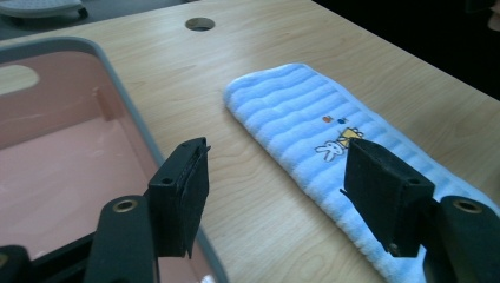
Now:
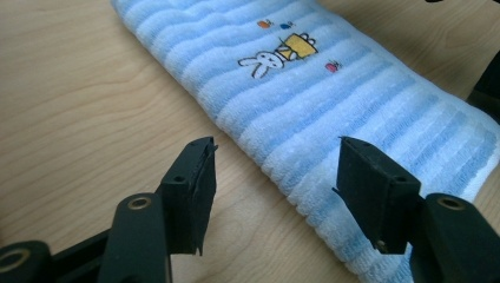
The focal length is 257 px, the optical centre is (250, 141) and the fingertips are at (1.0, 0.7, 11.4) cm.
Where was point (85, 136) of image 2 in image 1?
[218, 193]
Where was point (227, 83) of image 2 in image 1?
[311, 165]
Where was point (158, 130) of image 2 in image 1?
[263, 191]
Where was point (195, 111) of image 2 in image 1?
[285, 179]
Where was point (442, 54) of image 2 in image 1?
[453, 142]
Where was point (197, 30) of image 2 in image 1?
[286, 124]
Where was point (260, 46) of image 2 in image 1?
[326, 137]
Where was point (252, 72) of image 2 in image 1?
[325, 157]
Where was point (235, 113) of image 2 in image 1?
[319, 186]
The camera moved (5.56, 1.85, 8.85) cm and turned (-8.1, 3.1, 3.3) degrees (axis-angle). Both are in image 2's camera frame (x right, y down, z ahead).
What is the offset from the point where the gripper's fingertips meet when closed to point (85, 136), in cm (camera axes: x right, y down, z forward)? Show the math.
Same point in image 1: (218, 193)
Lens distortion: small
Without the rotation = (218, 193) rotated by (8.1, -3.1, -3.3) degrees = (206, 158)
Parallax in x = 206 - 85 = 121 px
Pixels from centre = 206 - 250 = -44 px
Depth = (focal length * move right - pixels from centre * move ahead) / parallax = (257 * 5.56 - (-44) * 8.85) / 121 = (1428.92 - (-389.4)) / 121 = 1818.32 / 121 = 15.0 cm
Right of the camera = (x - centre x) * depth / focal length = (85 - 250) * 15.0 / 257 = -9.6 cm
Down from the camera = (y - centre y) * depth / focal length = (136 - 141) * 15.0 / 257 = -0.3 cm
From the fingertips = (right, down, depth) - fingertips = (-9.6, -0.3, 15.0) - (1.0, 0.7, 11.4) = (-10.6, -1.0, 3.6) cm
Between the fingers? no
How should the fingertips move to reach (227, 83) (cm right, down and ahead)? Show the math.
Same point in image 1: (311, 165)
Lens distortion: small
Without the rotation = (311, 165) rotated by (8.1, -3.1, -3.3) degrees = (297, 125)
Parallax in x = 297 - 227 = 70 px
Pixels from centre = 297 - 250 = 47 px
Depth = (focal length * move right - pixels from centre * move ahead) / parallax = (257 * 5.56 - 47 * 8.85) / 70 = (1428.92 - 415.95) / 70 = 1012.97 / 70 = 14.5 cm
Right of the camera = (x - centre x) * depth / focal length = (227 - 250) * 14.5 / 257 = -1.3 cm
Down from the camera = (y - centre y) * depth / focal length = (83 - 141) * 14.5 / 257 = -3.3 cm
From the fingertips = (right, down, depth) - fingertips = (-1.3, -3.3, 14.5) - (1.0, 0.7, 11.4) = (-2.3, -4.0, 3.1) cm
Between the fingers? no
